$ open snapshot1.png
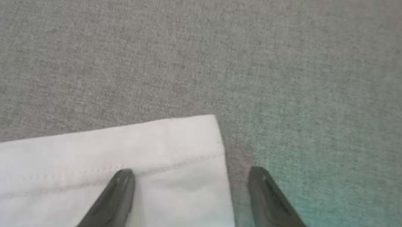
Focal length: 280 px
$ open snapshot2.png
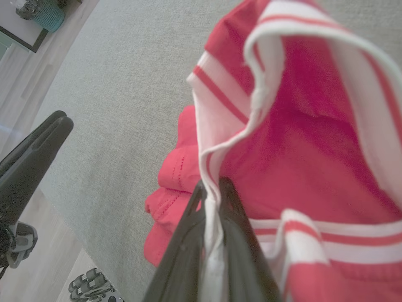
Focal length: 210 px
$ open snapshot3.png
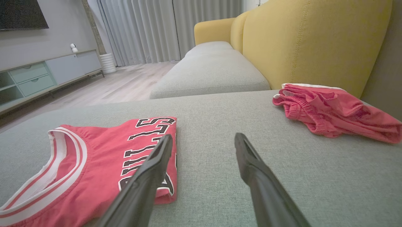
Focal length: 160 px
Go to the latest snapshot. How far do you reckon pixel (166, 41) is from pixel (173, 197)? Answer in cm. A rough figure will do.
around 390 cm

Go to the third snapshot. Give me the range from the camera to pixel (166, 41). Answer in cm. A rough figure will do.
around 346 cm

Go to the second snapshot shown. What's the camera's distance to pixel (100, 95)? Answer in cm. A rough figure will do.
around 30 cm

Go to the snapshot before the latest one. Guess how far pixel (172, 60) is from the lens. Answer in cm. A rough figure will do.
around 23 cm

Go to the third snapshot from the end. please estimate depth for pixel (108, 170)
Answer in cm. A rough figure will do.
around 9 cm

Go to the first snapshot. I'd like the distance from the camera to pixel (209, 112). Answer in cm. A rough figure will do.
around 11 cm

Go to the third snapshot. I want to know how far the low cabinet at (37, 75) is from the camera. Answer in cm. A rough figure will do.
around 173 cm

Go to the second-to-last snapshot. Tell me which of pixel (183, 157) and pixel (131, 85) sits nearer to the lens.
pixel (183, 157)

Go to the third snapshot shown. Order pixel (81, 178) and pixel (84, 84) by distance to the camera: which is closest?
pixel (81, 178)

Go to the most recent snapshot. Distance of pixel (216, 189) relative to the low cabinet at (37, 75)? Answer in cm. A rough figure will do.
around 258 cm

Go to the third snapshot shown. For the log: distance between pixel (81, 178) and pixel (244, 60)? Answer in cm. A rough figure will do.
around 102 cm

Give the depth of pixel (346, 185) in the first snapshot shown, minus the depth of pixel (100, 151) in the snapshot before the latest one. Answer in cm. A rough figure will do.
-16 cm

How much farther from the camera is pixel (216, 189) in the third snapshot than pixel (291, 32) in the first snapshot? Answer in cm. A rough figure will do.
6 cm

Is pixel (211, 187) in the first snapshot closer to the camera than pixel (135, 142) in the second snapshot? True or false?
true

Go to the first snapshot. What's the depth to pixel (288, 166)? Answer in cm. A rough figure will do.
around 10 cm

